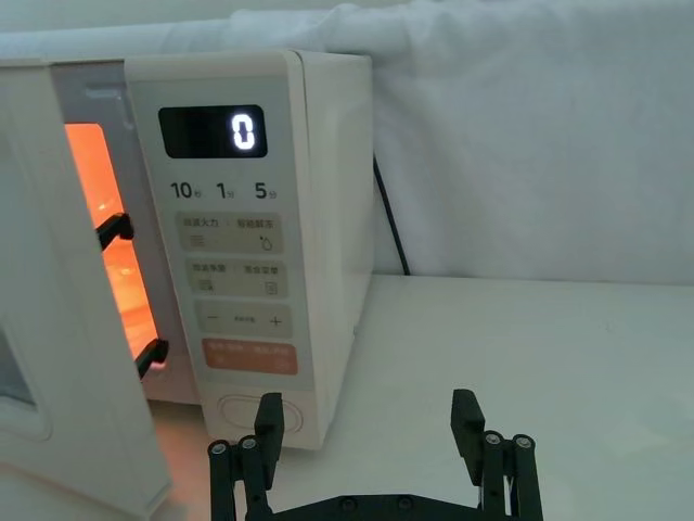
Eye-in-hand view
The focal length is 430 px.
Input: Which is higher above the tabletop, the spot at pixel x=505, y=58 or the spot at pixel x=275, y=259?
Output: It's the spot at pixel x=505, y=58.
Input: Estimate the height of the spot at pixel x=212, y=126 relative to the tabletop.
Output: It's 22.5 cm up.
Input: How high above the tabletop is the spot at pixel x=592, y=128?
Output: It's 17.6 cm up.
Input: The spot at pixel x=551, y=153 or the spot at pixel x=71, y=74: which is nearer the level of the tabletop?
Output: It's the spot at pixel x=551, y=153.
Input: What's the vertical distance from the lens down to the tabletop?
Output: The camera is at 25.4 cm.
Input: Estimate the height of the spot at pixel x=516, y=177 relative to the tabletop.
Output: Its height is 12.5 cm.
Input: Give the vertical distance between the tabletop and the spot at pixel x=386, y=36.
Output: Its height is 26.7 cm.
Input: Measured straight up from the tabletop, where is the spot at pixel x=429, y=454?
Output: It's 0.0 cm up.
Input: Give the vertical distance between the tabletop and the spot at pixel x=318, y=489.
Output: Its height is 0.0 cm.
